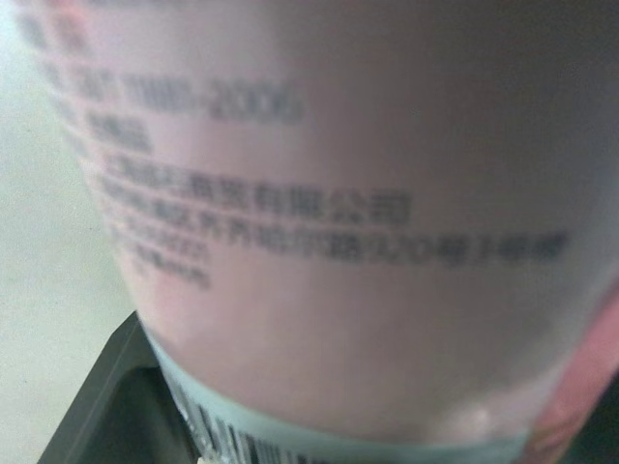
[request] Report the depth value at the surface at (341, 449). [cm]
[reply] 6.8
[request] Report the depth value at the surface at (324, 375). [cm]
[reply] 6.8
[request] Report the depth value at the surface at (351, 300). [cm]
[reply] 7.0
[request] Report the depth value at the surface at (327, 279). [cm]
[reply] 5.7
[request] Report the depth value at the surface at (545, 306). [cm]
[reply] 7.9
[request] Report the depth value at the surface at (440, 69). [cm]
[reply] 4.2
